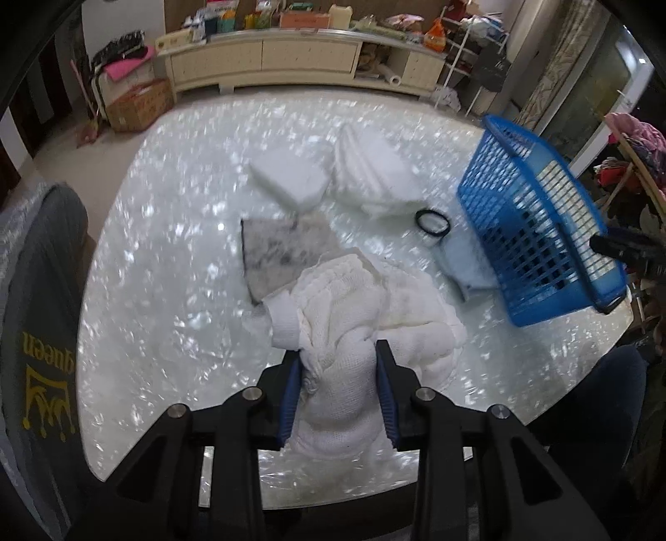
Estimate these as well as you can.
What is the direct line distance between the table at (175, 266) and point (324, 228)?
About 163mm
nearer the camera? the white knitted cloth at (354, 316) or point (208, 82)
The white knitted cloth at (354, 316)
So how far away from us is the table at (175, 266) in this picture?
About 225mm
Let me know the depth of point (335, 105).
About 403mm
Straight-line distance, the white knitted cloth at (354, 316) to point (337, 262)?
About 34mm
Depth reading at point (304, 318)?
About 120mm
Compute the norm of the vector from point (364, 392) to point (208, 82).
About 1711mm
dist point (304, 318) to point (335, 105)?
About 449mm
